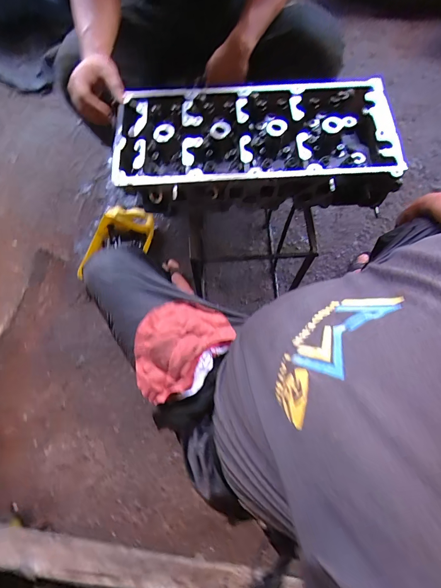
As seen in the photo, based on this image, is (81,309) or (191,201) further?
(81,309)

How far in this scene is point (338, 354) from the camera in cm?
22.2

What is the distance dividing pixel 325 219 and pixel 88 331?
0.880 meters

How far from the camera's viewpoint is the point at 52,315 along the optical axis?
1.056 m

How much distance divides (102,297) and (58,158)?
1.005m

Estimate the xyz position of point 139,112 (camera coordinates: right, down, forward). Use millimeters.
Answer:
(-157, -348, 634)

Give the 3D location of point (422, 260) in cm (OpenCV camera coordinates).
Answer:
(15.9, -2.6, 25.9)

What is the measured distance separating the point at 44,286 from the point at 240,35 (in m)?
0.865

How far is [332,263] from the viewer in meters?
1.101

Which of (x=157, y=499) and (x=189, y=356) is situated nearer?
(x=189, y=356)

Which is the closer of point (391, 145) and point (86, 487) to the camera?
point (391, 145)

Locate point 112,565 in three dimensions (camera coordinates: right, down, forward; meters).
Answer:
(-0.201, 0.508, 0.616)

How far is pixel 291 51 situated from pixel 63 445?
1.175 m

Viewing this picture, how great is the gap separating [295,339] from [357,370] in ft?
0.279

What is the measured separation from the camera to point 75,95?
1.908 feet

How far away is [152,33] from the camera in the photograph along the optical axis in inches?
28.60

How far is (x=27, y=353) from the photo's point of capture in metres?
1.000

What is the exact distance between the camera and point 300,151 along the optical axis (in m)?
0.611

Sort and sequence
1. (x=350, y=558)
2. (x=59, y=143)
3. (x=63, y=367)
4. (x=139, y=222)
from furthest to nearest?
(x=59, y=143) > (x=139, y=222) > (x=63, y=367) > (x=350, y=558)

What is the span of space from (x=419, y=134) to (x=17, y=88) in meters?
1.679

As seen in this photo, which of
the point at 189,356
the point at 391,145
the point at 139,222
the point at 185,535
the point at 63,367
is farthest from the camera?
the point at 139,222

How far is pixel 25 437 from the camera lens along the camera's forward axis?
913mm

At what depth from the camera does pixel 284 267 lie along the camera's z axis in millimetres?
1092
